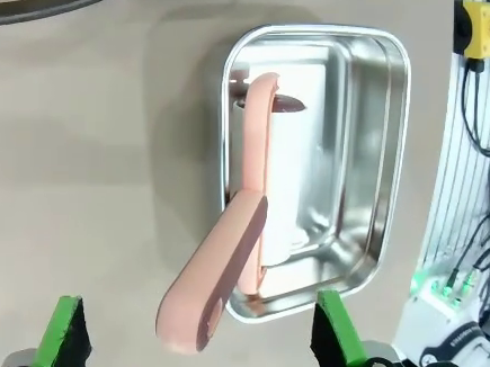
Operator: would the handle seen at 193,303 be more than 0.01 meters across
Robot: Yes
